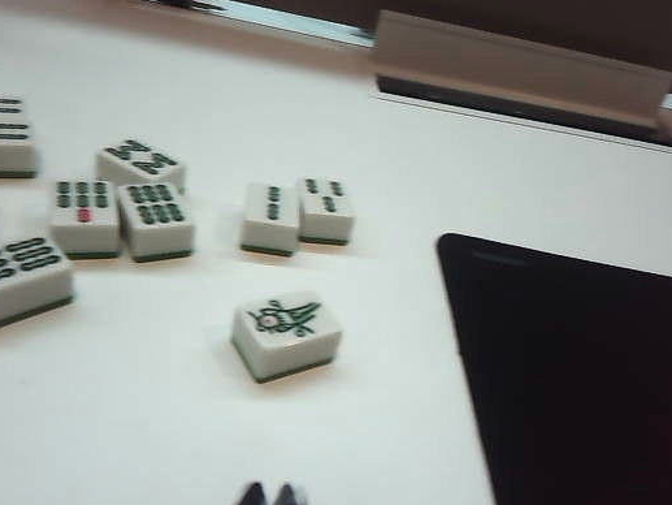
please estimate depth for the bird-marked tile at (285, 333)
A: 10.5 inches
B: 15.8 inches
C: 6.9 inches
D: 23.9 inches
A
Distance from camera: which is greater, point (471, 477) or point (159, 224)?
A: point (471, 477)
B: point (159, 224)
B
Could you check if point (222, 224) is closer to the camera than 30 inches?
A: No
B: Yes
B
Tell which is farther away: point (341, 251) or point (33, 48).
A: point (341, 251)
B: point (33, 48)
B
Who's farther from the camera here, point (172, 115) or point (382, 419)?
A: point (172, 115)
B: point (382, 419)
A
